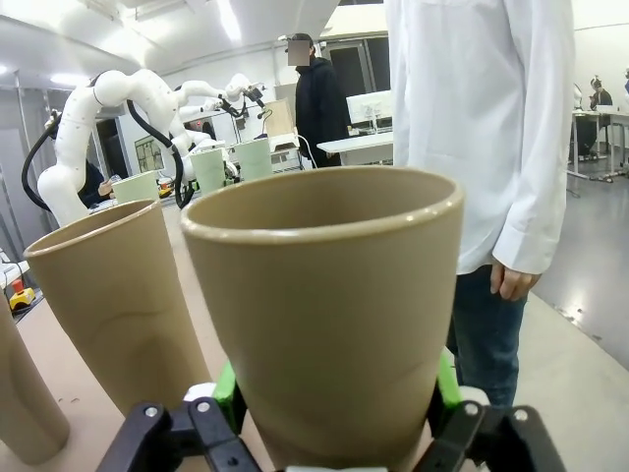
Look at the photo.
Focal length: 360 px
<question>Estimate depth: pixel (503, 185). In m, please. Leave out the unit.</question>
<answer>0.5</answer>
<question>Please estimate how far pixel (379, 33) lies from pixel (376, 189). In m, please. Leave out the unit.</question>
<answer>6.5</answer>
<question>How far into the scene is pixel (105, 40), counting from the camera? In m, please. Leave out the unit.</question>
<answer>3.2</answer>
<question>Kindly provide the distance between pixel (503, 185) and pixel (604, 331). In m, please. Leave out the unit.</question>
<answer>1.4</answer>
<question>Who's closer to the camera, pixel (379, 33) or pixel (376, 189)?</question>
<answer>pixel (376, 189)</answer>
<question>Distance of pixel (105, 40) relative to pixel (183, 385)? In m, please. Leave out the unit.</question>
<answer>4.6</answer>
